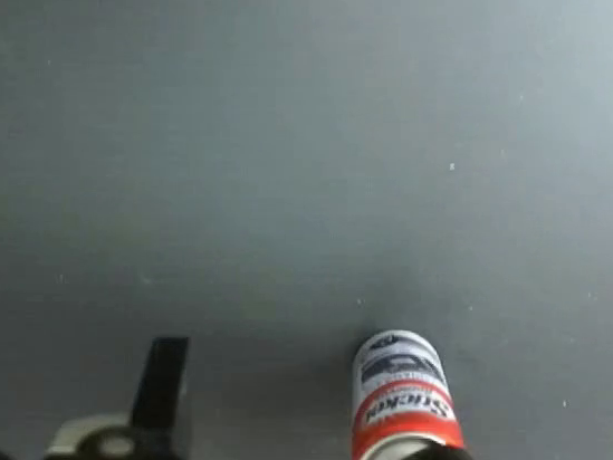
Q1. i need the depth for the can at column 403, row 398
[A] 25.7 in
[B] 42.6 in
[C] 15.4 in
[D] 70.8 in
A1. [C]

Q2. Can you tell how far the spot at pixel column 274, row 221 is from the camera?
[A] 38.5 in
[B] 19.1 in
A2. [B]

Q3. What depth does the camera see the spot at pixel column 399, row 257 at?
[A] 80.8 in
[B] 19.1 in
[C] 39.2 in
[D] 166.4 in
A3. [B]

